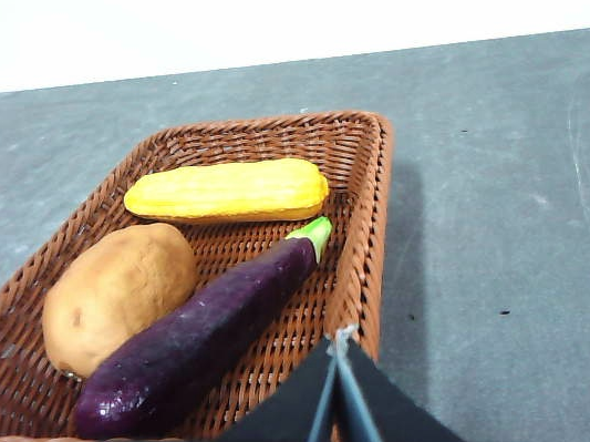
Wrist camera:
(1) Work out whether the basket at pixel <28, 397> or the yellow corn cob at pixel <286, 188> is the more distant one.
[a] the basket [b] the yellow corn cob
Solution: [b] the yellow corn cob
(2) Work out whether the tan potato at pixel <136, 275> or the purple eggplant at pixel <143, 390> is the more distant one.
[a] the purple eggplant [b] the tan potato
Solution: [b] the tan potato
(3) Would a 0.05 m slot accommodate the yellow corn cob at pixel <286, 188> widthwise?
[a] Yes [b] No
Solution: [a] Yes
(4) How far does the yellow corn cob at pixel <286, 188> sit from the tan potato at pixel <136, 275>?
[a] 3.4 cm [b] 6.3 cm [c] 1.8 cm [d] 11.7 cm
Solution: [d] 11.7 cm
